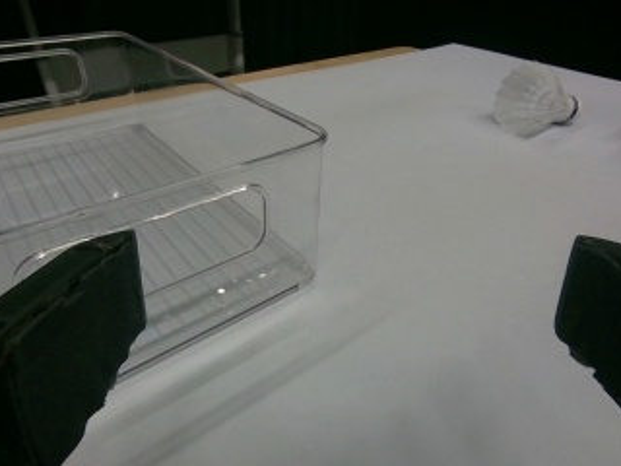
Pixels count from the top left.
(1) I need the actual distance from the surface at 394,185 to the bin at 94,185, not the on-screen one. Tell me briefly.
Solution: Around 20.8 centimeters, point to point.
(2) I need the actual distance from the shuttlecock at 532,99 to the surface at 152,65, not the on-screen one. Tell me briefly.
Solution: Around 32.9 centimeters, point to point.
(3) I need the actual distance from the surface at 171,121 to the surface at 557,406, not the on-screen one. Tell me briefly.
Solution: Around 28.5 centimeters, point to point.
(4) I need the actual distance from the surface at 68,154 to the surface at 439,92, not the on-screen one. Tell me briefly.
Solution: Around 37.3 centimeters, point to point.
(5) Tell me how far into the scene the shuttlecock at 532,99 sits, measured from the camera. Tell me briefly.
Solution: About 38.7 centimeters.
(6) Work out how far the bin at 94,185 is from the camera's viewpoint. Tell me briefly.
Solution: Looks like 28.6 centimeters.
(7) Depth to the surface at 439,92, please. Answer in a sentence.
Solution: It's about 46.8 centimeters away.
(8) Which is the more distant of the surface at 458,290 and the surface at 394,185? Tell me briefly.
Solution: Looks like the surface at 394,185.
